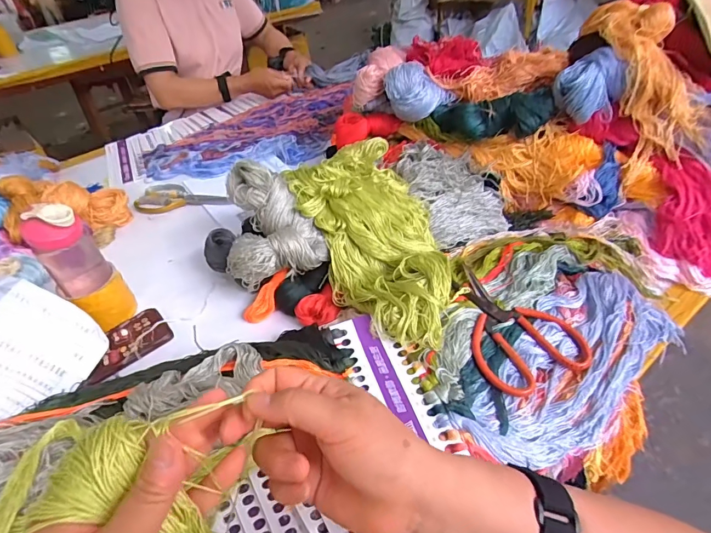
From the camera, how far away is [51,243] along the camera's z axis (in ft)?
1.713

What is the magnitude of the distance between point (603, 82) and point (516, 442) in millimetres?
560

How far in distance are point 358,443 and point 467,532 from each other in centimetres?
8.6

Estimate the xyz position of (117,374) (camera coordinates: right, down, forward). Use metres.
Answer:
(-0.321, 0.146, 0.559)

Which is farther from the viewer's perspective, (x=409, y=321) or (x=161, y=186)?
(x=161, y=186)

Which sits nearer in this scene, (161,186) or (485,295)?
(485,295)

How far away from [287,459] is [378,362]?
256 millimetres

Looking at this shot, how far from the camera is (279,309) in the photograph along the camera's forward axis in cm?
62.3

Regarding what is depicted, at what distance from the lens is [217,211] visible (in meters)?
0.842

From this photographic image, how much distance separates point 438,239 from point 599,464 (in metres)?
0.531

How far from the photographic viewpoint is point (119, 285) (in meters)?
0.626

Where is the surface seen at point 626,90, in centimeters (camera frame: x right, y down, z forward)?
(40.9, -26.6, 65.2)

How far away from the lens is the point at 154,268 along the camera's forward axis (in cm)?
72.8

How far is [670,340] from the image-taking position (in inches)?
21.93

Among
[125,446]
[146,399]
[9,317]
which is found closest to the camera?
[125,446]

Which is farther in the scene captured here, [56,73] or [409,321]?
[56,73]

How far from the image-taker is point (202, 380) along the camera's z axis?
1.458 feet

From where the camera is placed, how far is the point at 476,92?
2.477 feet

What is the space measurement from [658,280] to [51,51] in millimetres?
2620

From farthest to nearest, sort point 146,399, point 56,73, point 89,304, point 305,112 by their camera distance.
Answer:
point 56,73
point 305,112
point 89,304
point 146,399

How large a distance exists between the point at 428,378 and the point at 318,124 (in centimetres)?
81.2

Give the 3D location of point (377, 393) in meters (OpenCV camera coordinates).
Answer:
(0.024, 0.139, 0.461)

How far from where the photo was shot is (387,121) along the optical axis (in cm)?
85.4
